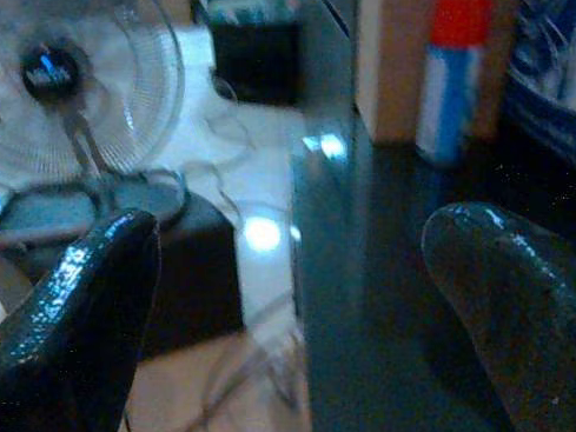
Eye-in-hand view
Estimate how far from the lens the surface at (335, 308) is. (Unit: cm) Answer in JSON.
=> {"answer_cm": 38.1}
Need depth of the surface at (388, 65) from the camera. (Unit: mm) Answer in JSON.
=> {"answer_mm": 552}
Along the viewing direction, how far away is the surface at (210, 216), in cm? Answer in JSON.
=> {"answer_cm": 90.0}
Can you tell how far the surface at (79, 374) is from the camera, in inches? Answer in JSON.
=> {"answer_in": 2.5}
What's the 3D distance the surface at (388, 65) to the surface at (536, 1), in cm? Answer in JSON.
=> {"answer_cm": 15.8}
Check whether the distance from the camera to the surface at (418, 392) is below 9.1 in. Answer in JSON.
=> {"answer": false}
